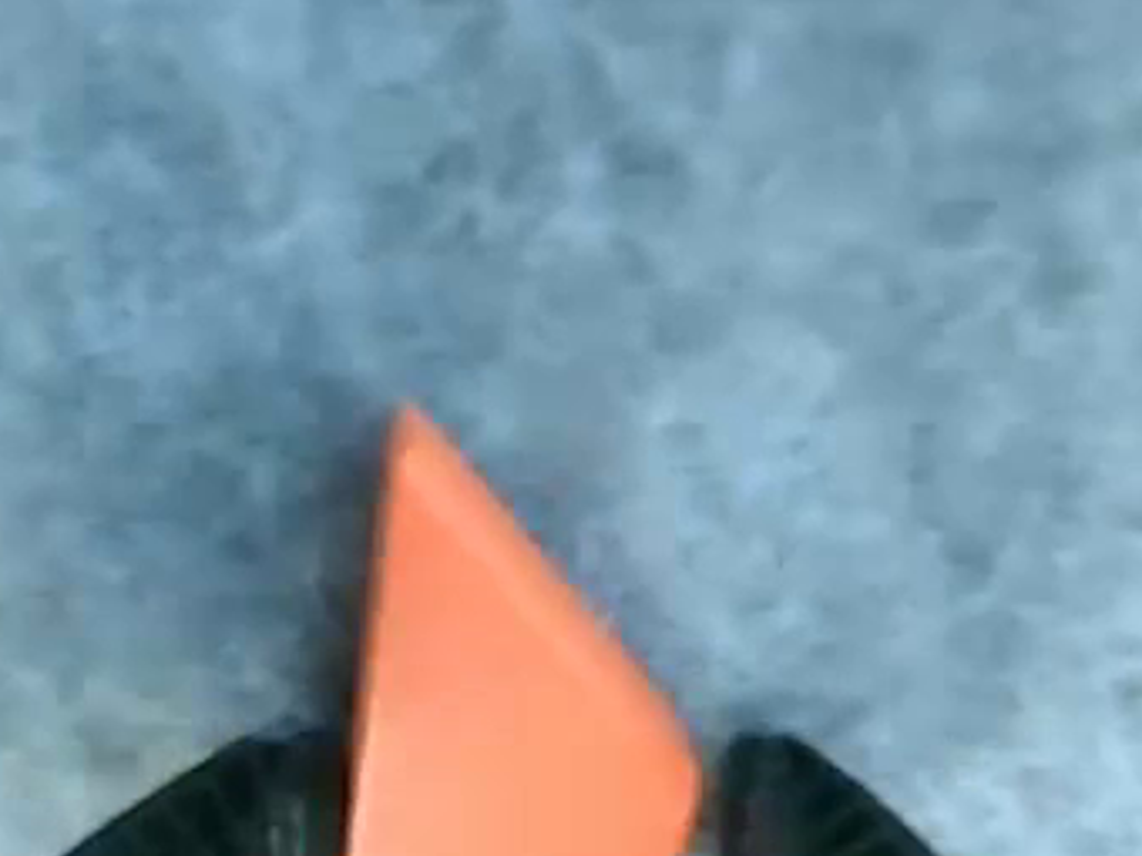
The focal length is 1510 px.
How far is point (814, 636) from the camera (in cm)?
12.4
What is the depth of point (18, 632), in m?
0.128
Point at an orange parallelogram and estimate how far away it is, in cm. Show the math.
Location: (492, 679)
Opposite edges: (350, 800), (689, 844)
Size in the image = sqrt((689 - 350)^2 + (844 - 800)^2) = 342 px
Physical size: about 2.9 cm
Distance = focal length * physical size / size in the image = 1510 * 2.9 / 342 = 12.8 cm
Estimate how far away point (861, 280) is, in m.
0.111
